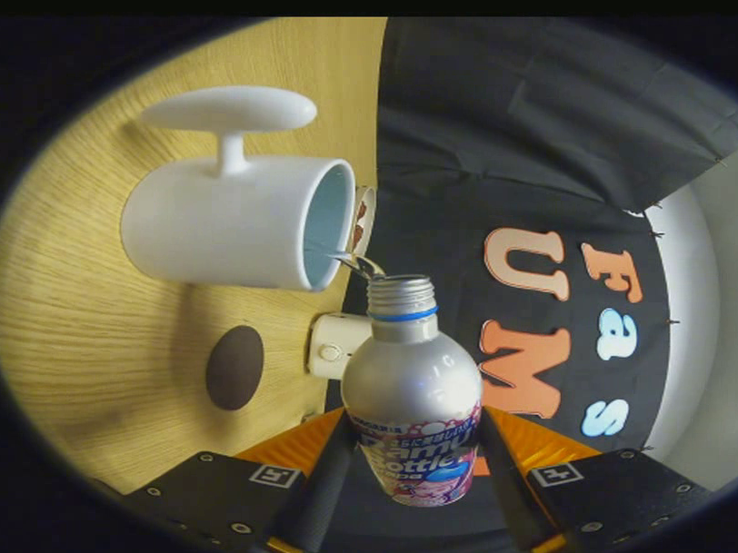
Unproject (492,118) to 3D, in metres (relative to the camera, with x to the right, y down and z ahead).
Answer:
(0.289, -0.475, 0.610)

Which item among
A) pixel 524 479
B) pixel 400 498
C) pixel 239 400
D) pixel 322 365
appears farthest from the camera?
pixel 322 365

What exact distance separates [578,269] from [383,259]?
645 millimetres

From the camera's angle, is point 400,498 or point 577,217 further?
point 577,217

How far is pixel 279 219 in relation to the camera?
10.7cm

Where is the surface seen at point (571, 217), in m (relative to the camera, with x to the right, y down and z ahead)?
(0.676, -0.256, 0.832)

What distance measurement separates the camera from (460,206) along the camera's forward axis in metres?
0.887

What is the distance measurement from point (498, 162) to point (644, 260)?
74.4cm

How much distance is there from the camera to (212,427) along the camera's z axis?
0.229 metres

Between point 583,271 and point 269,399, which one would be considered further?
point 583,271

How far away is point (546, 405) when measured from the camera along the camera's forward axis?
0.690 m

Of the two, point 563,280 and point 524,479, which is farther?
point 563,280

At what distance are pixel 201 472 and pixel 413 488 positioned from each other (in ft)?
0.339

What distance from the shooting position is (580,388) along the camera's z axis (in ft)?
2.269

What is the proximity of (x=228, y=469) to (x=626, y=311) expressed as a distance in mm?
1156

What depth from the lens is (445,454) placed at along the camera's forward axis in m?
0.104

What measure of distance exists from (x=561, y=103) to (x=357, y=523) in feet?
4.768

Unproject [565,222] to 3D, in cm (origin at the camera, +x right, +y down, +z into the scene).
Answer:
(65.4, -23.5, 83.9)

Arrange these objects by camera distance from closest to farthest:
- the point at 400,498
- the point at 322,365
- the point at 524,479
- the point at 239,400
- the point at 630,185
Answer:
the point at 524,479, the point at 400,498, the point at 239,400, the point at 322,365, the point at 630,185

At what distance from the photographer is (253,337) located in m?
0.317

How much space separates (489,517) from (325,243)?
1031mm

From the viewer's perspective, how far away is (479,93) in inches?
20.71

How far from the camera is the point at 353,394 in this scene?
113 mm
